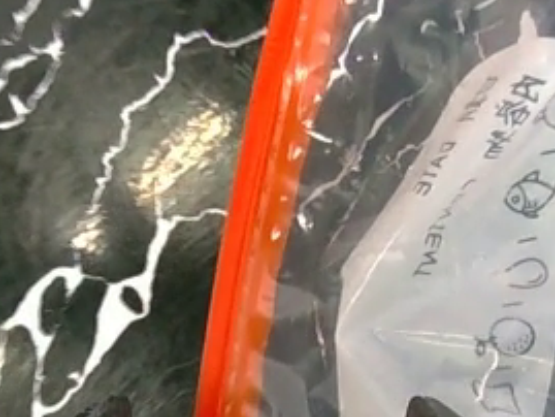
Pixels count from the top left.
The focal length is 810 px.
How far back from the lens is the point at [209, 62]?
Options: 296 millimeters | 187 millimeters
187 millimeters
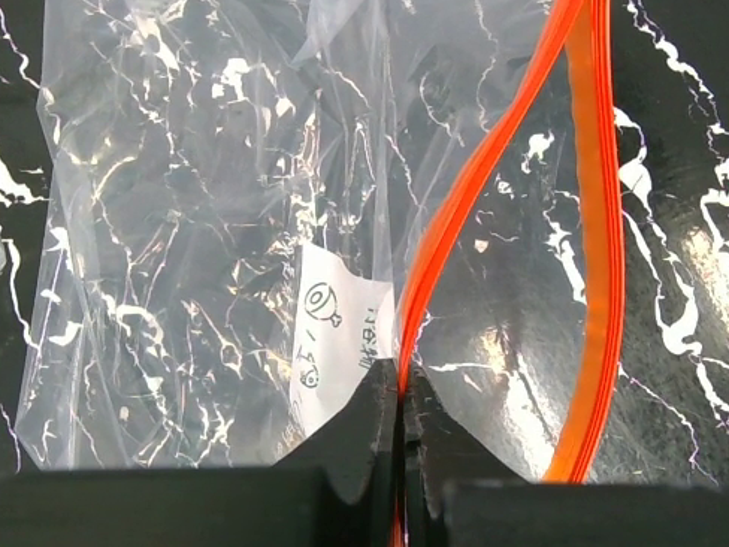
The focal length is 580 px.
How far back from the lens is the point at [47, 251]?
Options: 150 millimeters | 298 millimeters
298 millimeters
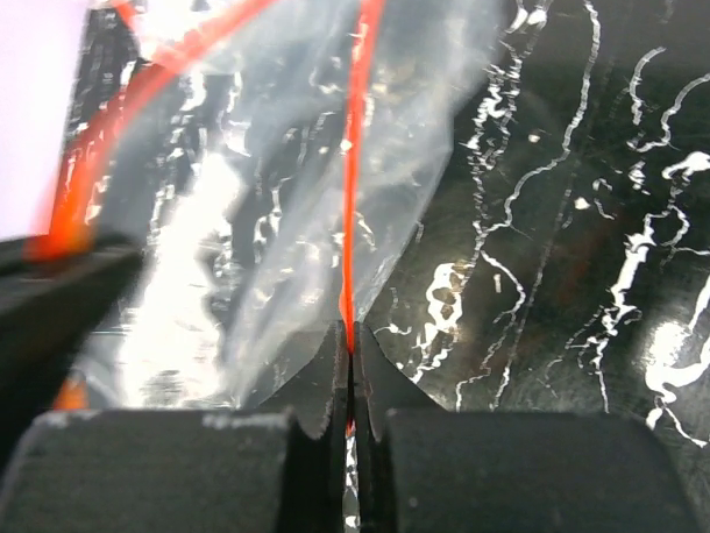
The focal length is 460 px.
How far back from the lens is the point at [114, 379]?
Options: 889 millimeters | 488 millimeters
488 millimeters
